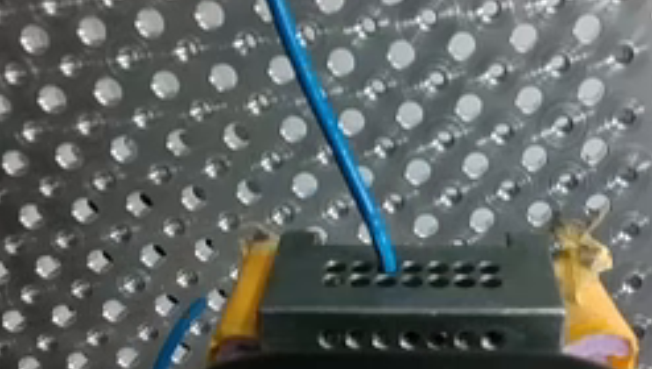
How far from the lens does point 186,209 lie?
0.319 m

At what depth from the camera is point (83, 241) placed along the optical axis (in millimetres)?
331

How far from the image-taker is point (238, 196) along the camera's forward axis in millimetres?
315

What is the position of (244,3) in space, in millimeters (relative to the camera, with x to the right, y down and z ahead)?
(-29, -64, 294)

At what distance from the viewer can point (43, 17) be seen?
30.8 centimetres

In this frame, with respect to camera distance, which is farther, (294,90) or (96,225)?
(96,225)

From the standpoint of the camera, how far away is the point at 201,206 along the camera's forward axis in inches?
12.54

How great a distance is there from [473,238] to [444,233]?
0.012 m

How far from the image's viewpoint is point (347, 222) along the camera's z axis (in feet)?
1.021

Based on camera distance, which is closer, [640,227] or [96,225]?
[640,227]

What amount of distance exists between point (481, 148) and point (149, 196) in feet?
0.429

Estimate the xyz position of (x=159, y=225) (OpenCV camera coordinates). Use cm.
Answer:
(-6.5, 1.6, 32.3)

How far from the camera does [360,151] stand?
0.990 ft

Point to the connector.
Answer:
(399, 285)

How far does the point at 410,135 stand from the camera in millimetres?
297

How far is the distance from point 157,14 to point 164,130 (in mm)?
42

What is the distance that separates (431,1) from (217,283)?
5.49 inches
